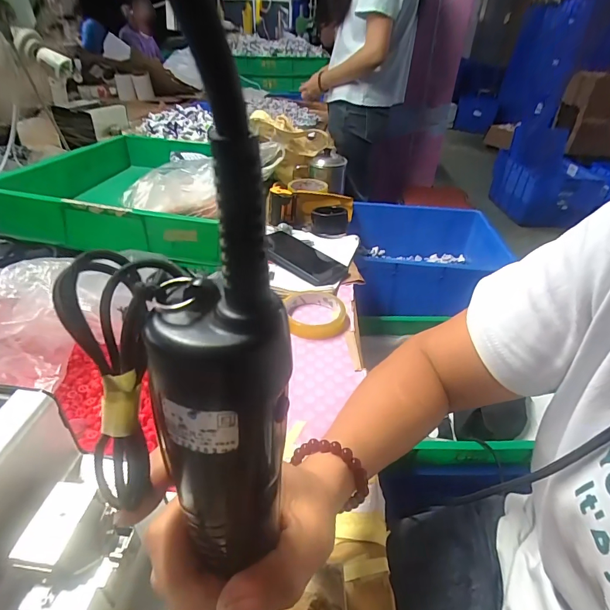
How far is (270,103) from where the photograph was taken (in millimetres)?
2571

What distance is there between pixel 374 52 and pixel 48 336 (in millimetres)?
1583

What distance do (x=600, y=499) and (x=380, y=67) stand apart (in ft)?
5.741

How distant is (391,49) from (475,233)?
2.612ft

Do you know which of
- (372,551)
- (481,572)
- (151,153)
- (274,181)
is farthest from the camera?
(151,153)

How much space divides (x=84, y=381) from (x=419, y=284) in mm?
866

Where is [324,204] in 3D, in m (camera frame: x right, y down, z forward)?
(0.041, -0.214, 0.826)

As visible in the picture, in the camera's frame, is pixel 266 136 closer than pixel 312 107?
Yes

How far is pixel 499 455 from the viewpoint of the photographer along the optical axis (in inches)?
28.31

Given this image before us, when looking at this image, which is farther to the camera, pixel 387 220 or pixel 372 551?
pixel 387 220

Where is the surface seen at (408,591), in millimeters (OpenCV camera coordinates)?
(88, 242, 327)

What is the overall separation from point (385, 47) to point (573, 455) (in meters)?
1.684

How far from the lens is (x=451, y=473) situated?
701mm

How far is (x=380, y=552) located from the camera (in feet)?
1.010

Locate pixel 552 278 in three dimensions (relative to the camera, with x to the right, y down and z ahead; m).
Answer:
(0.161, -0.017, 0.252)

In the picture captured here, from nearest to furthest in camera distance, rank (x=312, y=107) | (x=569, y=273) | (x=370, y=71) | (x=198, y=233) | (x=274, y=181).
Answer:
(x=569, y=273) → (x=198, y=233) → (x=274, y=181) → (x=370, y=71) → (x=312, y=107)

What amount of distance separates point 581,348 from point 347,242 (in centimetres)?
56.2

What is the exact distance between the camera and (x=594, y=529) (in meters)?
0.212

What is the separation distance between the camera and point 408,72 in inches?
64.77

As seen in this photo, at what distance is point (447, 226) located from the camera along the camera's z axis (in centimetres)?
151.1

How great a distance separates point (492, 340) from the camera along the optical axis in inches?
11.48

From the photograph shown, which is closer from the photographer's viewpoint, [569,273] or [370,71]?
[569,273]

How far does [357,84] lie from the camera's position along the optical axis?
66.20 inches
